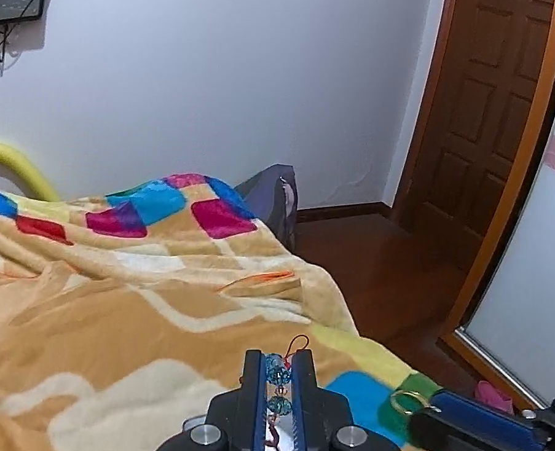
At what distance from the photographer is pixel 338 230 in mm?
2066

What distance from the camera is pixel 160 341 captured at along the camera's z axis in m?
0.352

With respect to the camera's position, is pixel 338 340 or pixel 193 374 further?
pixel 338 340

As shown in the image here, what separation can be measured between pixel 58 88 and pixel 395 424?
4.480 feet

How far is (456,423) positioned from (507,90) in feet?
6.212

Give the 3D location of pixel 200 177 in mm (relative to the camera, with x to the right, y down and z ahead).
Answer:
(-171, -107, 823)

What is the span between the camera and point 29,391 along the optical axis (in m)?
0.265

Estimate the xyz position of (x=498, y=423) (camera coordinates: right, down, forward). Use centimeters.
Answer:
(9.7, 8.3, 12.7)

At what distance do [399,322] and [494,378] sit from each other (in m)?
0.450

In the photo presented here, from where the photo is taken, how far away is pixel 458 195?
1855 millimetres

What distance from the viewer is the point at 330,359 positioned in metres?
0.381

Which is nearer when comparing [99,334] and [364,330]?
[99,334]

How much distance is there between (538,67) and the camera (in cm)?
134.4

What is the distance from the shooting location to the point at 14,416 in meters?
0.239

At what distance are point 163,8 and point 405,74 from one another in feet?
4.479

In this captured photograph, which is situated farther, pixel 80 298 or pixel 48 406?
pixel 80 298

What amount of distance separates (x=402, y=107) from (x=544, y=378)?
1.631 meters

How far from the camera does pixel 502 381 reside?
3.487 feet

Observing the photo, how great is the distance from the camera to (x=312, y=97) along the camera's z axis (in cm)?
170.0

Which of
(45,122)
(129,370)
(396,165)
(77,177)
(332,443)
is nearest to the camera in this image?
(332,443)

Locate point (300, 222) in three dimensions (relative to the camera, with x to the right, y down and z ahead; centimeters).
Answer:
(12.7, -1.6, 206.4)

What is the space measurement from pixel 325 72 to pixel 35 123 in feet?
4.119

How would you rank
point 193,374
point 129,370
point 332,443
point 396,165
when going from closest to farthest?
point 332,443 → point 129,370 → point 193,374 → point 396,165
